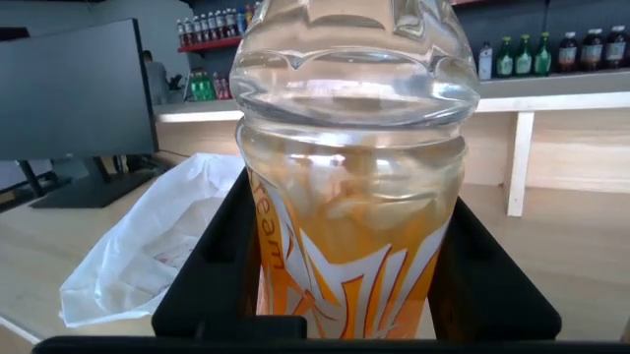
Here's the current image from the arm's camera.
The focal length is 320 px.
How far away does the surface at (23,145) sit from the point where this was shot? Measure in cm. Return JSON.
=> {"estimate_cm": 86.2}
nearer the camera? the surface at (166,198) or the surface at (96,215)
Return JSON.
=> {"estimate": "surface at (166,198)"}
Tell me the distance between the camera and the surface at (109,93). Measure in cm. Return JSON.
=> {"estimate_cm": 72.6}
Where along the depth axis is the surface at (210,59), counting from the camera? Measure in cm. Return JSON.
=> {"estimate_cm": 239.3}
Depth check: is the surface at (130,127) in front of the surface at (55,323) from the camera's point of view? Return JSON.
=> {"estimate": false}
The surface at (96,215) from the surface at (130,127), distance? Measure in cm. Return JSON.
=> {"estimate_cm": 21.6}
